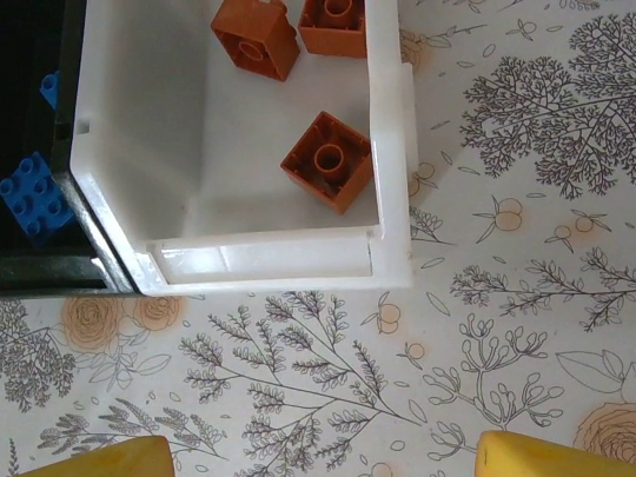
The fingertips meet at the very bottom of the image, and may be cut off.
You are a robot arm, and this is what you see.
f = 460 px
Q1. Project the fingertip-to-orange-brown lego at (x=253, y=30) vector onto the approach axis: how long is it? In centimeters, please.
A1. About 17.1 cm, forward only.

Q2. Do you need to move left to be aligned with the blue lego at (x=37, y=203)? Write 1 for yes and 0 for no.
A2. 1

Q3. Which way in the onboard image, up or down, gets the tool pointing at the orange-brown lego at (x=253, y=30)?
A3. It's up.

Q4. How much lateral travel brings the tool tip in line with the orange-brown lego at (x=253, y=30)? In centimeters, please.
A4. 3.0 cm to the left or so.

